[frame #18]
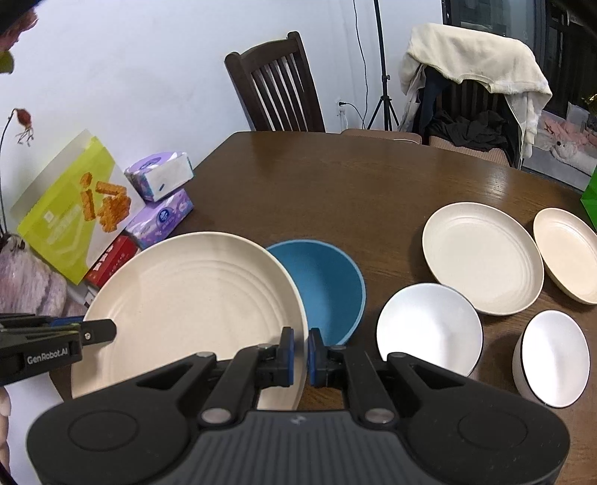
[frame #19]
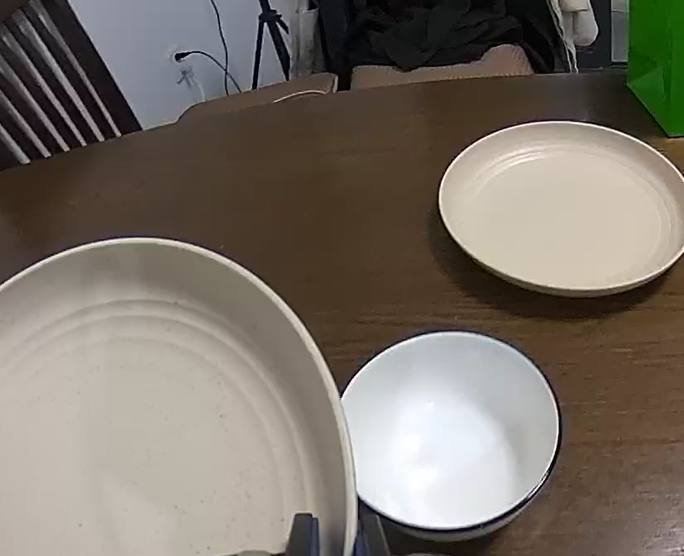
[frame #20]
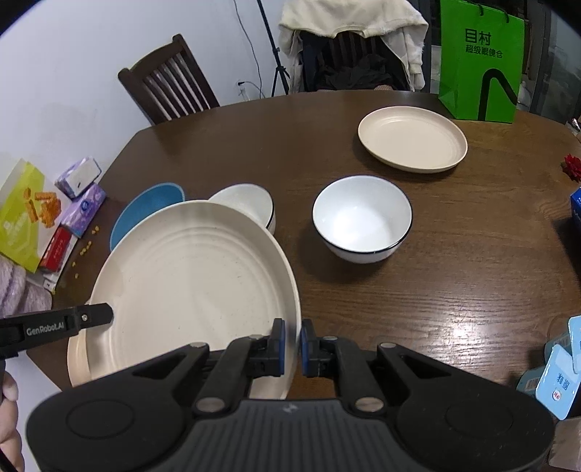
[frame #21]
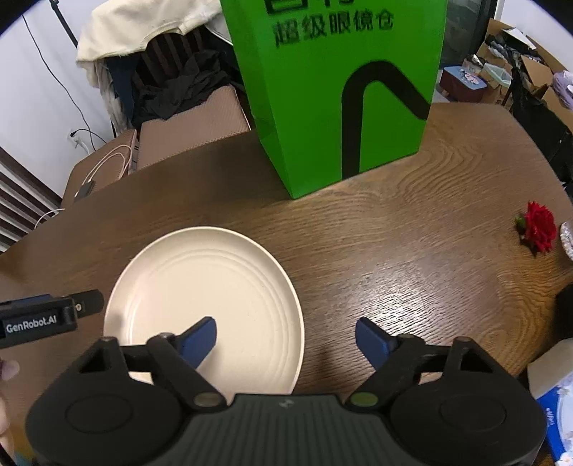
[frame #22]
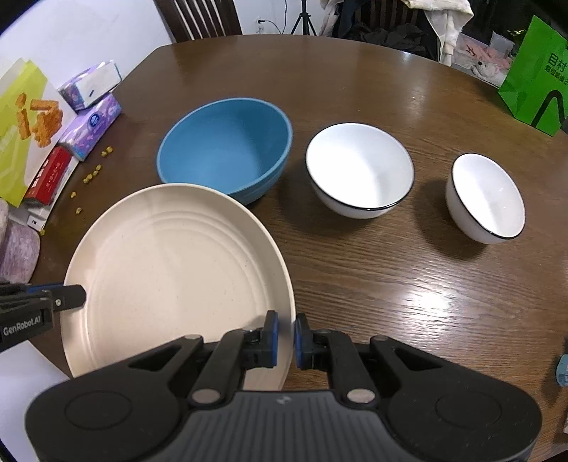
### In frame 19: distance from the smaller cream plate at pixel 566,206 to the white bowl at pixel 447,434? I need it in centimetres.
22.5

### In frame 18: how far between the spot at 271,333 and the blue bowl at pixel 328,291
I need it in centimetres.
18.4

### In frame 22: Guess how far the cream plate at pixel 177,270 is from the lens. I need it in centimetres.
17.9

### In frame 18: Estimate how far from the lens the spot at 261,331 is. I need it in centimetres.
16.8

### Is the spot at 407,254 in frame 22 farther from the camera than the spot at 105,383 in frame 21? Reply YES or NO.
YES

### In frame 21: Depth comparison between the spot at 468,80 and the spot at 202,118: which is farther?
spot at 468,80

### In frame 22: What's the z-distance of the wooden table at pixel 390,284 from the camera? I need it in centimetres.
26.3

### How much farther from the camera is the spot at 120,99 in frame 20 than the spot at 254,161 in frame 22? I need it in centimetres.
33.6

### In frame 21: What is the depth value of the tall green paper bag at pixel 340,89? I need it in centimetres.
17.1

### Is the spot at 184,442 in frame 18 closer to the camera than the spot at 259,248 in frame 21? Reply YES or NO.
YES

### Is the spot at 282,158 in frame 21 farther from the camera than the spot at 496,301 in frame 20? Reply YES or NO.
NO

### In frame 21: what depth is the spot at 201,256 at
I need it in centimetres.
24.4

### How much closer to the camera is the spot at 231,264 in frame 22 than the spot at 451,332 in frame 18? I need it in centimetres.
9.8

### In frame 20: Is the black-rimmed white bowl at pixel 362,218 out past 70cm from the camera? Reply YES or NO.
NO

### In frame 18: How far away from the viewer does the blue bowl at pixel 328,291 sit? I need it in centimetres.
34.1

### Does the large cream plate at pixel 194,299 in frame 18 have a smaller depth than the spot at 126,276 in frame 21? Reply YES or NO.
YES

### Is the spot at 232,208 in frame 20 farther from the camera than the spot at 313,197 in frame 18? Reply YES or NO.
NO

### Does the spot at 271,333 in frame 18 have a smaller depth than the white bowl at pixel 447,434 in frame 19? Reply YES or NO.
YES

